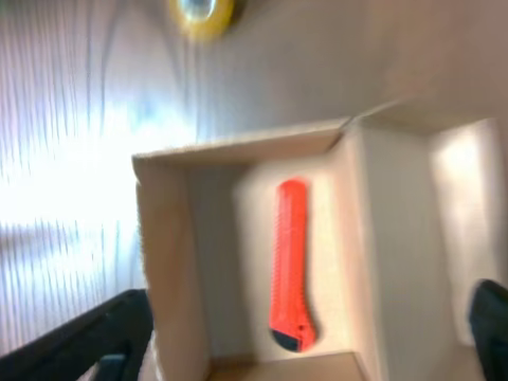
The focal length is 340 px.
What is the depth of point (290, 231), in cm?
32.6
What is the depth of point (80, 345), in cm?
7.1
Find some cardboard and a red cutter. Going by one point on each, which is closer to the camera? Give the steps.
Cardboard: at (385, 297), depth ≈ 23.8 cm
Red cutter: at (291, 326), depth ≈ 32.0 cm
Compare the depths: 23.8 < 32.0
Answer: cardboard
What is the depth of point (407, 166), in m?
0.296
